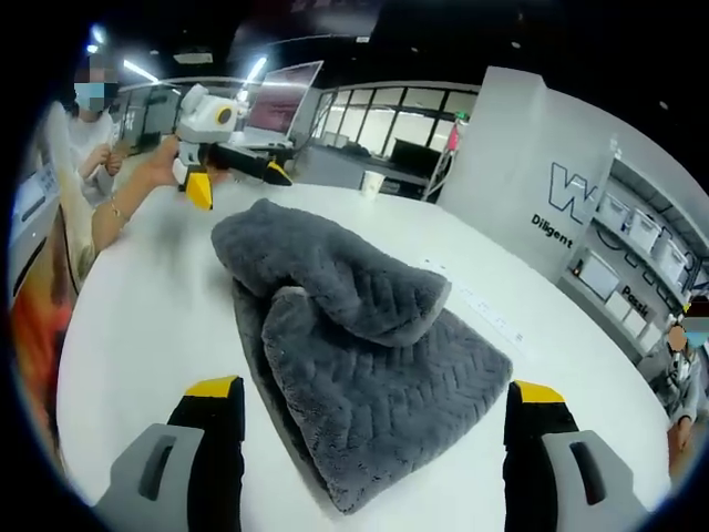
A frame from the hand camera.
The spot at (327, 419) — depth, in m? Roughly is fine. 0.12 metres
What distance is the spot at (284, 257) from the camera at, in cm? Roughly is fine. 18 centimetres
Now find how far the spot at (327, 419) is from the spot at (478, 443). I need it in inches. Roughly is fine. 6 inches
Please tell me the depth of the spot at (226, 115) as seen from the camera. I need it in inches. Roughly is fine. 8 inches
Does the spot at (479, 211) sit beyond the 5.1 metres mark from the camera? no
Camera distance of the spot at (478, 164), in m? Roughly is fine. 2.26 metres
